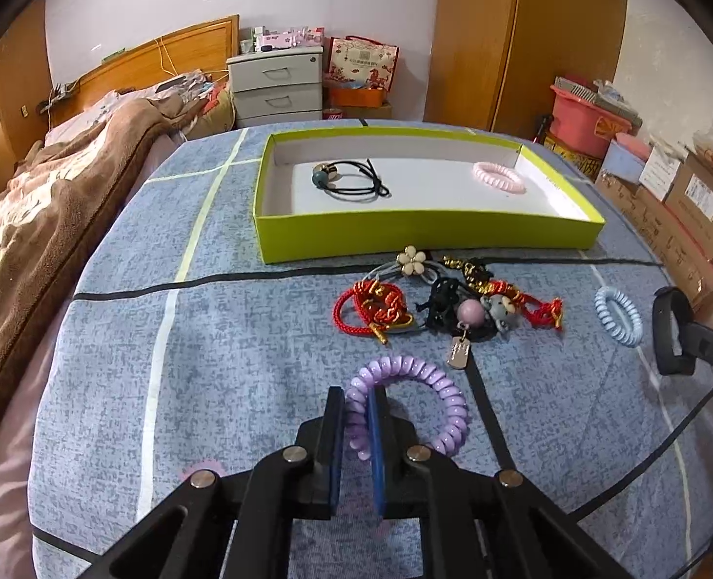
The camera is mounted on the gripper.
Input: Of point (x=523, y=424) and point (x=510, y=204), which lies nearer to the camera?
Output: point (x=523, y=424)
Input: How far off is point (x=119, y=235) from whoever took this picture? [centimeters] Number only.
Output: 19.4
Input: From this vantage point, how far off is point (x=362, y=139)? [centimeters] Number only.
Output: 26.6
